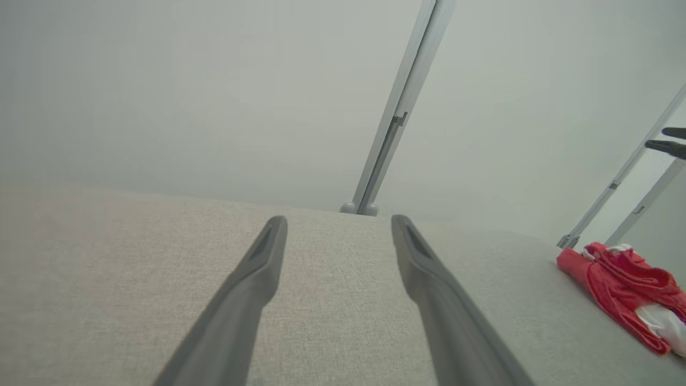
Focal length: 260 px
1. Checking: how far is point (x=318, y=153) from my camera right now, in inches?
24.5 in
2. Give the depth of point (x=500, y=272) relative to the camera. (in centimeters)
36.5 cm
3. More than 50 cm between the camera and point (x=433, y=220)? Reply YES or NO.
YES
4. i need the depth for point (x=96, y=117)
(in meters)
0.460 m
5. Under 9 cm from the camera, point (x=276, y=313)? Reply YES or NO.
NO
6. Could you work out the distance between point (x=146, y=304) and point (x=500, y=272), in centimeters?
40.6 cm
